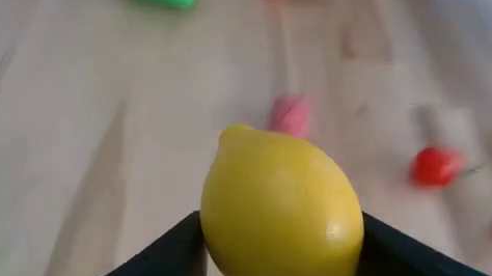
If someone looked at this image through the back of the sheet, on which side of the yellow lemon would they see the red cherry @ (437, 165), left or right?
left
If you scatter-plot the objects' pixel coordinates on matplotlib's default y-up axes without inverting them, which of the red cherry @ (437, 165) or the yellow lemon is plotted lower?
the red cherry
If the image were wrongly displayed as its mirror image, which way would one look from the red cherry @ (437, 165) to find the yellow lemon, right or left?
right
